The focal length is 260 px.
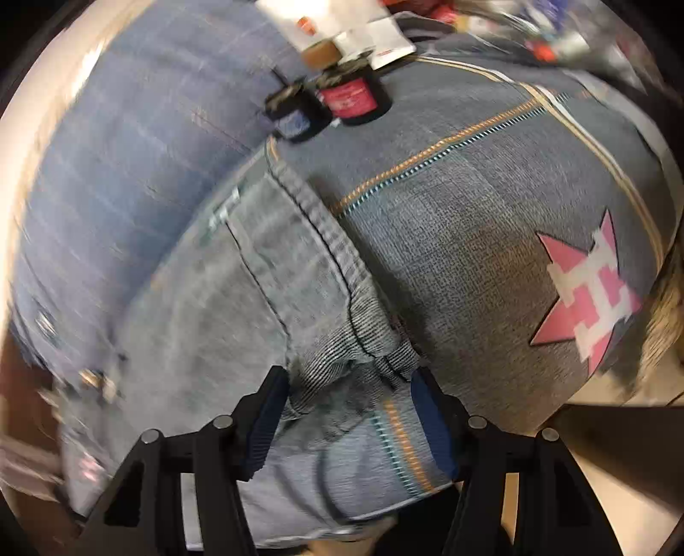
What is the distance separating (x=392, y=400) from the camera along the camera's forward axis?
0.140 m

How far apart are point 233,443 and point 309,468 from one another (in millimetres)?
114

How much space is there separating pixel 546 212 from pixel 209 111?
51.4 centimetres

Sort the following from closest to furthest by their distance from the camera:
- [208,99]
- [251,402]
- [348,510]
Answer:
[251,402]
[348,510]
[208,99]

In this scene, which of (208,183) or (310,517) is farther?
(208,183)

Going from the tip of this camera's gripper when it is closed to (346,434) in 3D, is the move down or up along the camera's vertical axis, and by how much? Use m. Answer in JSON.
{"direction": "down", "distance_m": 0.050}

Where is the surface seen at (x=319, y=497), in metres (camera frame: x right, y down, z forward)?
(-0.018, 0.138, 0.141)

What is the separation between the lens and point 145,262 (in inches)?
18.18

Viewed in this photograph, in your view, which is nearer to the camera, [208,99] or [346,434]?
[346,434]

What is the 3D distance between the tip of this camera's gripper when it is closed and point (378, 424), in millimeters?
45

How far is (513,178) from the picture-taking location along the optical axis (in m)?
0.147

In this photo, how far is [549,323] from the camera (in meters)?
0.111

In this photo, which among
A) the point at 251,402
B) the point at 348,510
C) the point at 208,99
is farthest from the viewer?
the point at 208,99

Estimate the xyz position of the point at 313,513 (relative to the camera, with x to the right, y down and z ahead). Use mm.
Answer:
(-22, 153, 138)

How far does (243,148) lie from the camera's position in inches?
16.19

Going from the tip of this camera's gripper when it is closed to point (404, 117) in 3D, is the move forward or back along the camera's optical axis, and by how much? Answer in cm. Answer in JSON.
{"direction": "forward", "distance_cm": 8.4}

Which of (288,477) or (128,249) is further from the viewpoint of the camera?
(128,249)

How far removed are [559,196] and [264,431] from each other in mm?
213

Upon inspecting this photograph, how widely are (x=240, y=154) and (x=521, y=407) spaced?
53.5 centimetres

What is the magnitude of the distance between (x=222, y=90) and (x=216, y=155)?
0.130 meters

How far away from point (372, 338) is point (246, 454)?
0.245 feet

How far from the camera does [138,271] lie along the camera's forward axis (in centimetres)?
46.4

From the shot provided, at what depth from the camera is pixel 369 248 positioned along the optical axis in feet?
0.592

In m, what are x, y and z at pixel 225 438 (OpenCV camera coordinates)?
(-0.036, 0.042, 0.064)

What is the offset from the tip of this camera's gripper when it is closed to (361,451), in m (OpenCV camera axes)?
(0.009, 0.059, 0.013)

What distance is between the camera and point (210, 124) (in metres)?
0.357

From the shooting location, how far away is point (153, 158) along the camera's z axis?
0.349 metres
